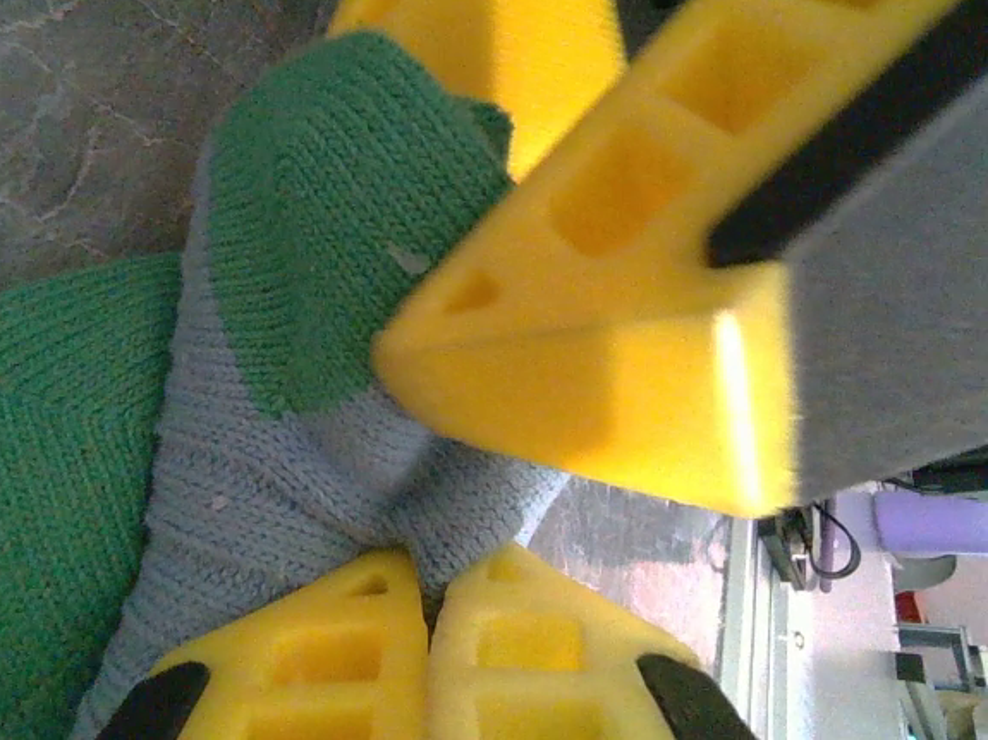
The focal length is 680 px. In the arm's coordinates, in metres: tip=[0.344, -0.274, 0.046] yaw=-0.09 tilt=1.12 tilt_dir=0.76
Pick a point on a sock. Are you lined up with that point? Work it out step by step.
Sock: pixel (344, 174)
Spot straight below the gripper: (269, 571)
Error right in the image ≈ -0.034 m (measured in the arm's xy plane; from this camera angle, the point appears right of the landing spot)
Error up in the image ≈ 0.043 m
Image right, in the arm's axes = (cos(yaw), sin(yaw)) = (cos(-0.09), sin(-0.09)) = (0.996, -0.090)
Image up, in the arm's axes = (-sin(yaw), cos(yaw)) = (0.090, 0.996)
Move = error right × image right + error up × image up = -0.034 × (0.996, -0.090) + 0.043 × (0.090, 0.996) = (-0.030, 0.046) m
Goal = tip + move = (0.344, -0.274) + (-0.030, 0.046) = (0.314, -0.228) m
Length of the move = √((-0.030)² + 0.046²) = 0.055 m
Lined up (within 0.02 m)? 0.055 ≥ 0.02, so no
